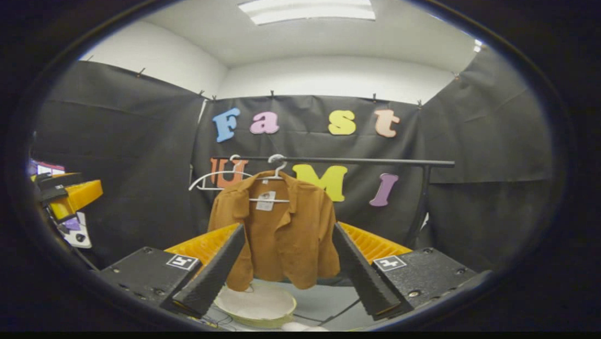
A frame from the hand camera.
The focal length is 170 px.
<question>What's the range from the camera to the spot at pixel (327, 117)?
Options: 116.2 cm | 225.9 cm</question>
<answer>116.2 cm</answer>
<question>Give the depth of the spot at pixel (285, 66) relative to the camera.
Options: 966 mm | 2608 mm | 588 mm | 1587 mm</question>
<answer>1587 mm</answer>
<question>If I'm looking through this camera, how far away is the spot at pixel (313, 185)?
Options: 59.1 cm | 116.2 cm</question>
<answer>59.1 cm</answer>
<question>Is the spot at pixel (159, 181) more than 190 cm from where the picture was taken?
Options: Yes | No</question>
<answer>No</answer>
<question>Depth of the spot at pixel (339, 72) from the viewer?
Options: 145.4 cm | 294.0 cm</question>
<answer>145.4 cm</answer>
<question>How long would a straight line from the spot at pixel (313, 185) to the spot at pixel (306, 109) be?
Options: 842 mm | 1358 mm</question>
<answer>842 mm</answer>
